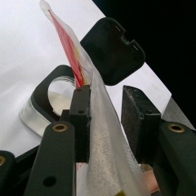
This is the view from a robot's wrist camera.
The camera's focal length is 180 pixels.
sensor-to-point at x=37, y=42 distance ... 31.8 cm
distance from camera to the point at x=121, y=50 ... 20.7 cm
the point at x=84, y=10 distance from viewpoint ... 42.2 cm
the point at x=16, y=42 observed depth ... 29.4 cm
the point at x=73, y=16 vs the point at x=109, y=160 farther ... The point at x=73, y=16
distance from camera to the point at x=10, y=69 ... 27.1 cm
